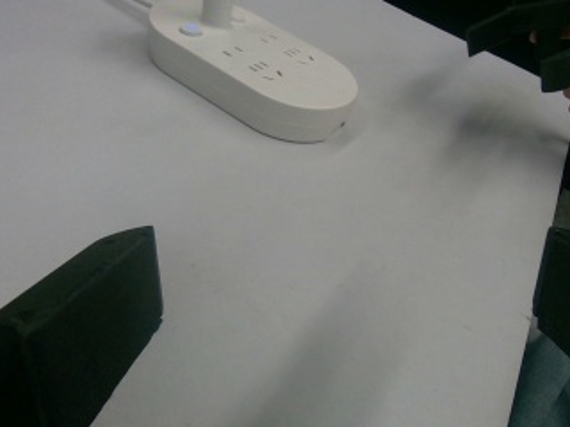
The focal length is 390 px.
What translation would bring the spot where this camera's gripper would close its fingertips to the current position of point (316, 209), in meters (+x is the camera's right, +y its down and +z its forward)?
(0.003, -0.010, 0.132)

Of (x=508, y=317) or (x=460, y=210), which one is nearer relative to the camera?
(x=508, y=317)

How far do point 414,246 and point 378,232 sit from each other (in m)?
0.025

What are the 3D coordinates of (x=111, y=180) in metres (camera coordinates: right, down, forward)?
(-0.098, -0.019, 0.225)

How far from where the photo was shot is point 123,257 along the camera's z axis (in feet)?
0.253

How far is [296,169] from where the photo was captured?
10.42 inches

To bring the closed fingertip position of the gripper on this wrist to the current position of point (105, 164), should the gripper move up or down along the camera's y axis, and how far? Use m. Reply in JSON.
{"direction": "up", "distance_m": 0.036}

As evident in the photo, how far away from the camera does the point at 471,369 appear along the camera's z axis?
7.57 inches

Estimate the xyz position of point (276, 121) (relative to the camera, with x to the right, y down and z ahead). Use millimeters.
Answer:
(-5, -63, 268)

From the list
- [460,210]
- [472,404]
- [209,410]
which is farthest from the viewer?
[460,210]

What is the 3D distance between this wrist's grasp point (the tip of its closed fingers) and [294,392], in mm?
91

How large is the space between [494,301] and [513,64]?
0.414m

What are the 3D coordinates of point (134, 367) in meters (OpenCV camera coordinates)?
(-0.062, 0.064, 0.163)

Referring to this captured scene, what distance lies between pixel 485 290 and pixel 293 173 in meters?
0.143

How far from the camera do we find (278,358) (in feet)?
0.583

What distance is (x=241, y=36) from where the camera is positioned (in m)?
0.308

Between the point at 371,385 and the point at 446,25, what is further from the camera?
the point at 446,25

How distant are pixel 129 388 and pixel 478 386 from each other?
16.2 centimetres

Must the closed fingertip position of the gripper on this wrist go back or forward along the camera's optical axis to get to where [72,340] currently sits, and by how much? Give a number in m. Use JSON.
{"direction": "back", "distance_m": 0.049}

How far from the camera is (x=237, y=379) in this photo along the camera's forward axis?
0.168m

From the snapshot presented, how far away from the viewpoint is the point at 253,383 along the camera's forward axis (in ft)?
0.551

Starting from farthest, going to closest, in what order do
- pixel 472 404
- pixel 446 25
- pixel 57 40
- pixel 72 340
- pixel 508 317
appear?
pixel 446 25 → pixel 57 40 → pixel 508 317 → pixel 472 404 → pixel 72 340

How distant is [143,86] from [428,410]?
0.275 meters

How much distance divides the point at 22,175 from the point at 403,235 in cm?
22.1

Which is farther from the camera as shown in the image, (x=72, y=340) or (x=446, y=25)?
(x=446, y=25)

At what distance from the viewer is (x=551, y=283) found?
3.09 inches

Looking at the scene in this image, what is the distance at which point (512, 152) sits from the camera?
0.347 m
